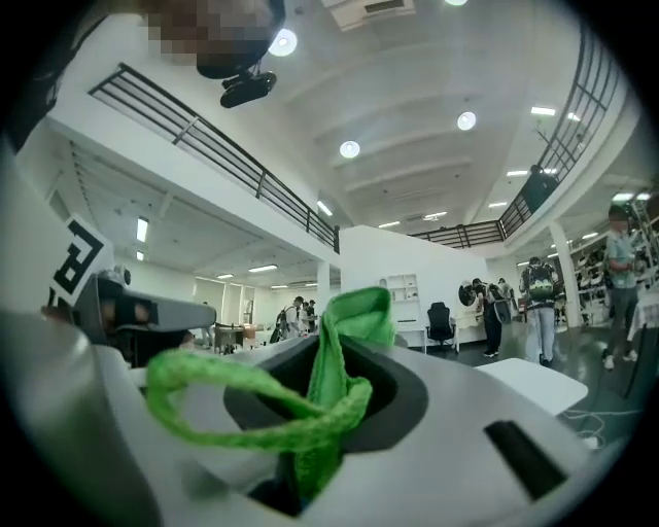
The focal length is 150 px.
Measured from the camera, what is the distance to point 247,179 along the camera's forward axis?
2.348m

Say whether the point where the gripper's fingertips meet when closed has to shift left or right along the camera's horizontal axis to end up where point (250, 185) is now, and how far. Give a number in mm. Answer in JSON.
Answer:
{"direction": "left", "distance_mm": 1289}

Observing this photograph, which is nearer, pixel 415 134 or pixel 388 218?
pixel 415 134

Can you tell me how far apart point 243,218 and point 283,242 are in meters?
0.896

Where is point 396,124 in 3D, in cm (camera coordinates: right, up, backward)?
(191.3, 388.6, -332.1)

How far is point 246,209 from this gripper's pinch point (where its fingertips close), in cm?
235.4

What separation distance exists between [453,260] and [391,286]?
5.581 ft

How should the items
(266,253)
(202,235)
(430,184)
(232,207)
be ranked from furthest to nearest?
(430,184) > (266,253) > (202,235) > (232,207)

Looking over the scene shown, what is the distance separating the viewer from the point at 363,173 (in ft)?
17.170

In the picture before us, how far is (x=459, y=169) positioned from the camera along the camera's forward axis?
4.200 meters

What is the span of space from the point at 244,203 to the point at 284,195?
117.8 centimetres

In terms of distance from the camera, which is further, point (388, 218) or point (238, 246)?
point (388, 218)

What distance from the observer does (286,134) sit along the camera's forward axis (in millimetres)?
3216

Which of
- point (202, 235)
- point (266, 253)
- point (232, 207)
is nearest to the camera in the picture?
point (232, 207)

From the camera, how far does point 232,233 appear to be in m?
2.750

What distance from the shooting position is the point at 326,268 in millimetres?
3836

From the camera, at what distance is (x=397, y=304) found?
341.4 centimetres

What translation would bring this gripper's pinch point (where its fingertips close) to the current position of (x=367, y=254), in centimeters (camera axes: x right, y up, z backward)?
(104.7, 23.2, -408.0)

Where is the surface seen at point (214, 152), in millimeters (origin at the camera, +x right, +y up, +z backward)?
(-1742, 1652, -1748)

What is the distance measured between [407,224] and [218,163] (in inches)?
331.65

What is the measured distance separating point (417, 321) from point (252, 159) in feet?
15.404

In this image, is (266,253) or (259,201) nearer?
(259,201)

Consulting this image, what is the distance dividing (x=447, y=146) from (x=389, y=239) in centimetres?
382.0

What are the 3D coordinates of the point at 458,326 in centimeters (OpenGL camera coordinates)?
(273.2, -138.6, -256.6)

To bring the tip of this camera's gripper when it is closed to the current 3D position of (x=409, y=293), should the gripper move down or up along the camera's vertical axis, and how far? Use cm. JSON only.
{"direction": "down", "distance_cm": 71.6}

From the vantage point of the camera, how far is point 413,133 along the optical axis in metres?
3.487

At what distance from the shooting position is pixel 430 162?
14.120 feet
